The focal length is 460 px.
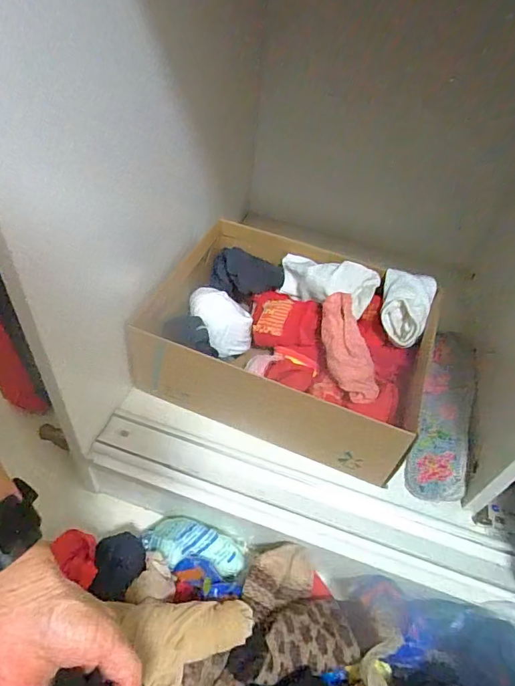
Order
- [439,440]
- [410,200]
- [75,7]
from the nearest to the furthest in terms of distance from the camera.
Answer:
[75,7], [439,440], [410,200]

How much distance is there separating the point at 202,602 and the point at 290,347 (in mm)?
311

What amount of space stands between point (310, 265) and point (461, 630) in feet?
1.493

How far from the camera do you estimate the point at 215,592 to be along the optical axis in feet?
1.564

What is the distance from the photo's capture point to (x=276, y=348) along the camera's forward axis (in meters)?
0.613

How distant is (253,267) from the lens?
0.675 metres

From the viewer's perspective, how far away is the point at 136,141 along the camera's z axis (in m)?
0.616

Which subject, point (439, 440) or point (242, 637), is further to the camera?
point (439, 440)

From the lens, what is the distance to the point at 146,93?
20.87 inches

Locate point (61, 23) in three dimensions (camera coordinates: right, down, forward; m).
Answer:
(-0.197, -0.320, 0.457)

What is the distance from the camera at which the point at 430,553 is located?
0.493 metres

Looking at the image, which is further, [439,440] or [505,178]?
[505,178]

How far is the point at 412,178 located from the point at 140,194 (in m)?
0.452

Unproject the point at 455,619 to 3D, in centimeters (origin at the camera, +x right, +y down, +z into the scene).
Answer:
(19.7, 27.6, 45.6)

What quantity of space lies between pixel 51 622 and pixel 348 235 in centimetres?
81.8

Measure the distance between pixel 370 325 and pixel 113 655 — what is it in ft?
1.536

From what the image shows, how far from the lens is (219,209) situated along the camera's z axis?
35.00 inches

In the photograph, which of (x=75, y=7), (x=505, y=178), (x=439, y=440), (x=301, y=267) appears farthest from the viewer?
(x=505, y=178)

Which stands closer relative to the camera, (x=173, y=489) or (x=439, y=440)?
(x=173, y=489)

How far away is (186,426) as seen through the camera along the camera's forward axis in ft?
1.839

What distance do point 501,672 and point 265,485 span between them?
27.4cm

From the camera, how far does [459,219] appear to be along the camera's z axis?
0.795 metres

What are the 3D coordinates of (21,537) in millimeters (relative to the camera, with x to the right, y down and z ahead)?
(-154, 126, 297)
